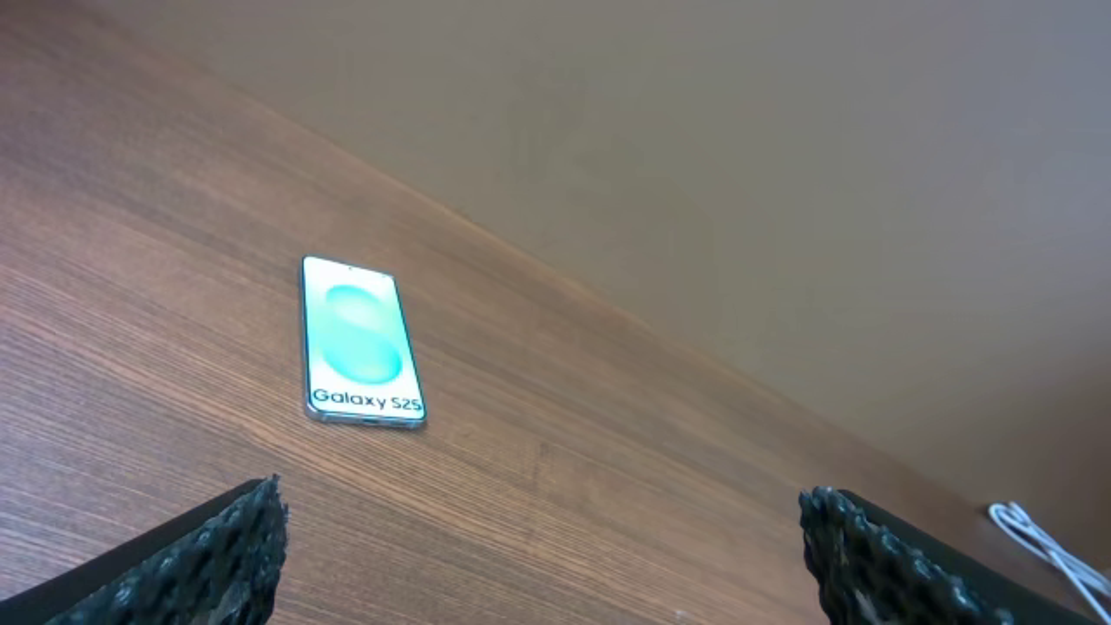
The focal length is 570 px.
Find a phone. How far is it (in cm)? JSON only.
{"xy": [360, 367], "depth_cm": 34.0}
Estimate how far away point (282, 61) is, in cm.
53.9
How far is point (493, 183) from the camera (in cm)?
59.0
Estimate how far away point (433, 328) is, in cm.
42.4
